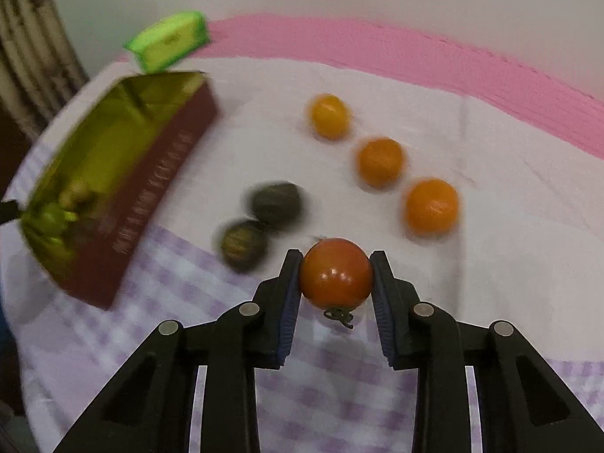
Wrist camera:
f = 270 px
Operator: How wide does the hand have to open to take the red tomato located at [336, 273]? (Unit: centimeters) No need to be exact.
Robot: 3cm
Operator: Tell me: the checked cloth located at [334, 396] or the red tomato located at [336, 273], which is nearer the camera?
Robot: the red tomato
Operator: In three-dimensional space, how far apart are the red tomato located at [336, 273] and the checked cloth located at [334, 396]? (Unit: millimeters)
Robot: 94mm
